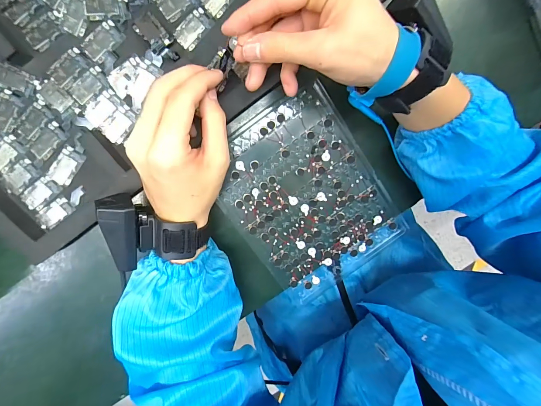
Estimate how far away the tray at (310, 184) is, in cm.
33.0
